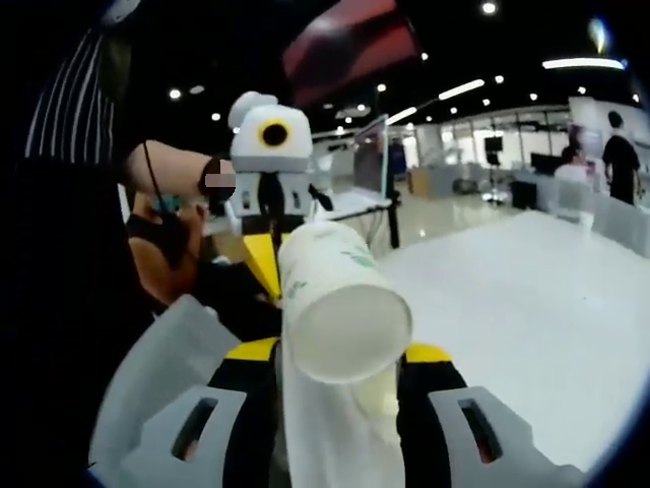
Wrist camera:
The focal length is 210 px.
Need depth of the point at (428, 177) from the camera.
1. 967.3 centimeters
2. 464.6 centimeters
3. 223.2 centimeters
2
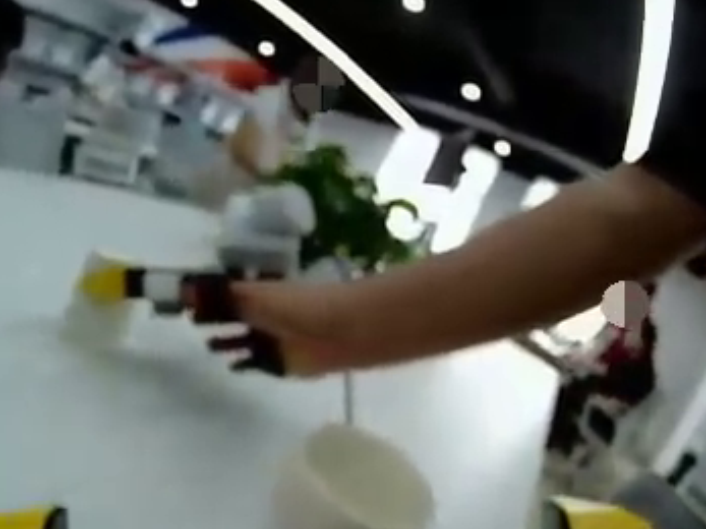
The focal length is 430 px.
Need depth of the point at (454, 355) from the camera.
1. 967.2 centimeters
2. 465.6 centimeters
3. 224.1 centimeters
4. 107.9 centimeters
4
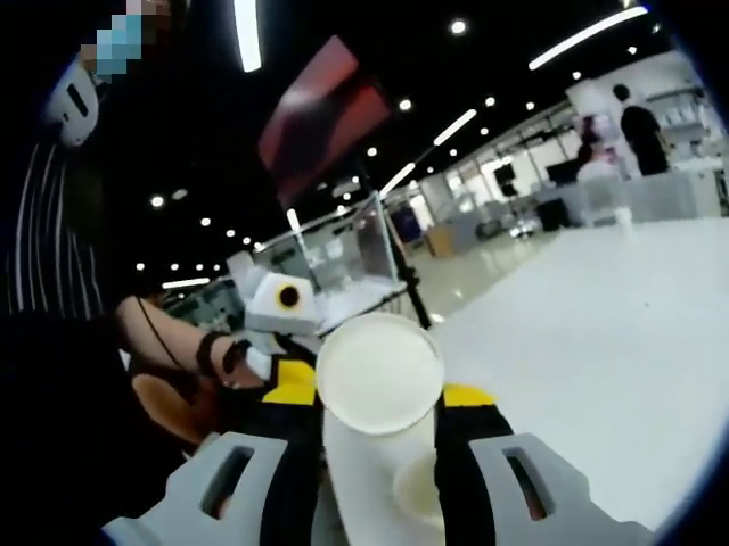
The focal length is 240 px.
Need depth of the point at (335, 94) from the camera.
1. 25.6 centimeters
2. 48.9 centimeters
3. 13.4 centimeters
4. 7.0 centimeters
2
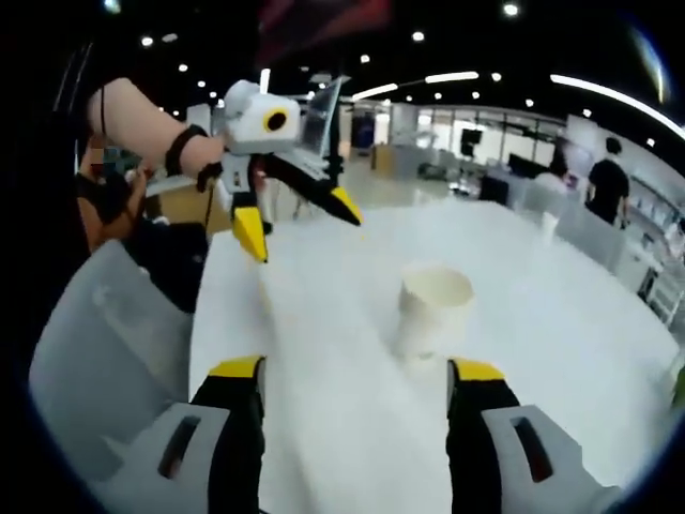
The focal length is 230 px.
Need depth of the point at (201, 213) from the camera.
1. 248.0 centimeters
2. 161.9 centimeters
2
